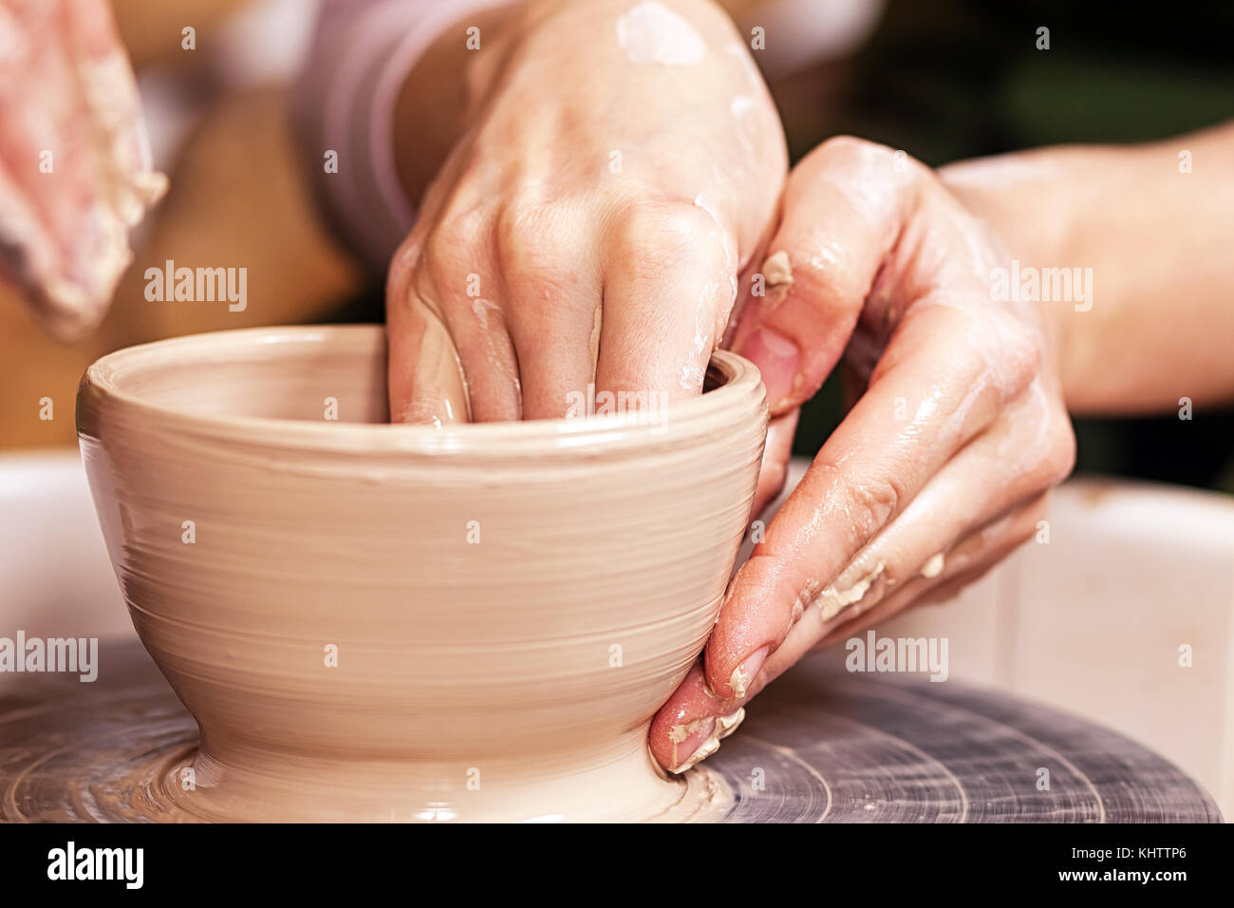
[request] For a 6 centimetres opening, is the wet clay bowl at (408,578) narrow enough?
[reply] no
[request] Need depth of the wet clay bowl at (408,578) from the camera.
[reply] 40.2 centimetres
